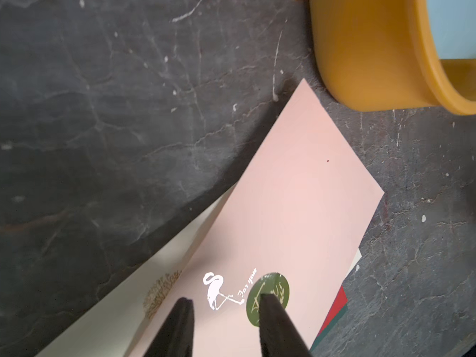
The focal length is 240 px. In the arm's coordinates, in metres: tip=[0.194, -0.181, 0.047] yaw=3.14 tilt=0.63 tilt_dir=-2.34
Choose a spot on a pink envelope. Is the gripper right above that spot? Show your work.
Pink envelope: pixel (292, 221)
Going straight down, the gripper lands at: (201, 283)
Error right in the image ~ 0.060 m
Error up in the image ~ 0.024 m
Image right, in the arm's axes = (cos(yaw), sin(yaw)) = (cos(3.14), sin(3.14)) = (-1.000, 0.002)
Image up, in the arm's axes = (-sin(yaw), cos(yaw)) = (-0.002, -1.000)
Move = error right * image right + error up * image up = 0.060 * (-1.000, 0.002) + 0.024 * (-0.002, -1.000) = (-0.060, -0.024) m
Target = tip + move = (0.194, -0.181) + (-0.060, -0.024) = (0.134, -0.205) m
Length of the move = sqrt((-0.060)**2 + (-0.024)**2) = 0.065 m
Lined up (within 0.02 m)? 0.065 >= 0.02, so no
